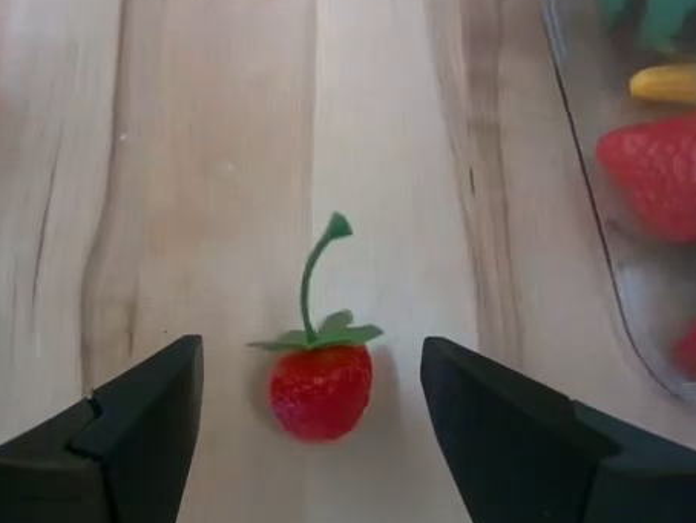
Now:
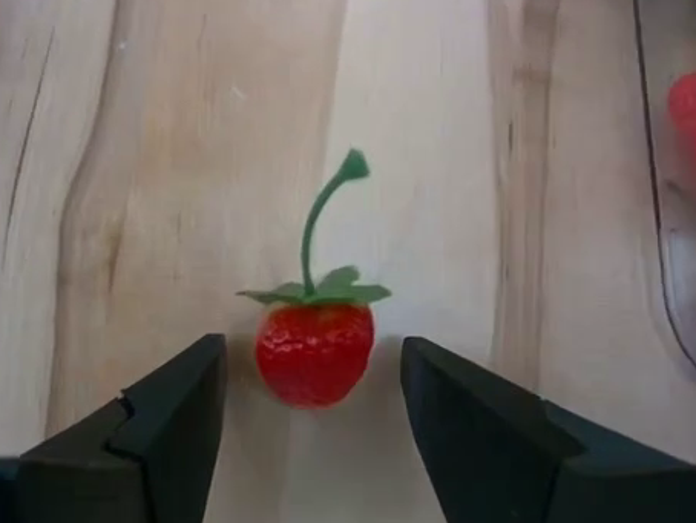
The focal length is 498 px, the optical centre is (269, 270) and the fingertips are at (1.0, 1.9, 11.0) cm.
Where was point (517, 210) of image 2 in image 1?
[485, 247]
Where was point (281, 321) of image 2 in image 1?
[288, 366]
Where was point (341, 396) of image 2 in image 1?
[348, 429]
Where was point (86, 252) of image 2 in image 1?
[105, 321]
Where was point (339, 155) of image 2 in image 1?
[324, 216]
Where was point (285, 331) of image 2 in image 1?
[293, 375]
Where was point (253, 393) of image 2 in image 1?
[269, 433]
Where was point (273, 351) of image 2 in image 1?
[284, 394]
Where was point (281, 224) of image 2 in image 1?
[278, 281]
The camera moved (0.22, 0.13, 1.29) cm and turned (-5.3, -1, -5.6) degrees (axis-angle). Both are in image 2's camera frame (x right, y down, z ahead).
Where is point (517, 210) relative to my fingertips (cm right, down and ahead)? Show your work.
In image 1: (485, 247)
Lens distortion: small
Without the rotation = (485, 247) rotated by (5.3, 1, 5.6) degrees = (500, 222)
Shift in x = 500 − 517 = -17 px
Pixels from centre = 500 − 269 = 231 px
Depth = (focal length × move right − pixels from centre × move ahead) / shift = (498 × 0.22 − 231 × 1.29) / (-17) = (109.56 − 297.99) / (-17) = -188.43 / (-17) = 11.1 cm
Right of the camera = (x − centre x) × depth / focal length = (517 − 269) × 11.1 / 498 = 5.5 cm
Down from the camera = (y − centre y) × depth / focal length = (210 − 270) × 11.1 / 498 = -1.3 cm
From the fingertips = (right, down, depth) − fingertips = (5.5, -1.3, 11.1) − (1.0, 1.9, 11.0) = (4.5, -3.2, 0.1) cm
Would the fingertips close on that exact spot? no
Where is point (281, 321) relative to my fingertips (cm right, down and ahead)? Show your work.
In image 1: (288, 366)
Lens distortion: small
Without the rotation = (288, 366) rotated by (5.3, 1, 5.6) degrees = (289, 321)
Shift in x = 289 − 281 = 8 px, too small to triangulate
Depth by eye ≈ 9.6 cm
Right of the camera = (x − centre x) × depth / focal length = (281 − 269) × 9.6 / 498 = 0.2 cm
Down from the camera = (y − centre y) × depth / focal length = (321 − 270) × 9.6 / 498 = 1.0 cm
From the fingertips = (right, down, depth) − fingertips = (0.2, 1.0, 9.6) − (1.0, 1.9, 11.0) = (-0.8, -0.9, -1.4) cm
Would the fingertips close on that exact spot? maybe
